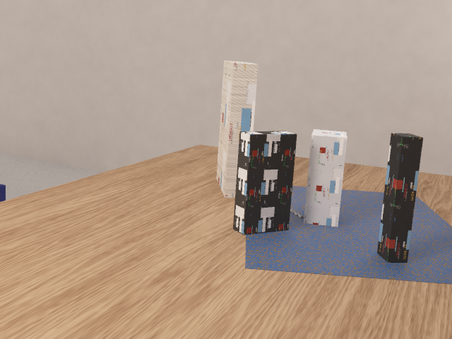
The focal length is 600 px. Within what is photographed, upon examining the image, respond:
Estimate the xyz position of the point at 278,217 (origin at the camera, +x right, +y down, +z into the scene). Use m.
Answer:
(0.094, 0.086, 1.083)

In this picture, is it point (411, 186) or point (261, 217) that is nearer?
point (411, 186)

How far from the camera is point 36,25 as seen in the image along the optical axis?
571.9cm

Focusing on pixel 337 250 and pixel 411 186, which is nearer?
pixel 411 186

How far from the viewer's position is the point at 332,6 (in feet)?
14.322

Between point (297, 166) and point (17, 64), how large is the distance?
4821mm

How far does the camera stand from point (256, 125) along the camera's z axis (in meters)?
4.780

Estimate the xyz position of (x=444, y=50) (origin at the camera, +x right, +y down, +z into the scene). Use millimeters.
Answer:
(1467, -799, 4051)

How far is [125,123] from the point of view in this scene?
5.385 m

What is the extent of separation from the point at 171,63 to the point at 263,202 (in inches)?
163.58

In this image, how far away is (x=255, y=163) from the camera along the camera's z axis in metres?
1.035

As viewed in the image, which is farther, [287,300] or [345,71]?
[345,71]

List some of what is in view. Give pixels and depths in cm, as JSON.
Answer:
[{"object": "box", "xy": [234, 119], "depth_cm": 128.1}]

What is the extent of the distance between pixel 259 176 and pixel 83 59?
4774 millimetres

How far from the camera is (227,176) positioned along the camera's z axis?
1303mm

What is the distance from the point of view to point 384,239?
972 mm

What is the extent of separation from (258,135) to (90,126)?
4746 millimetres

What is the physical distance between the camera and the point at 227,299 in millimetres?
776
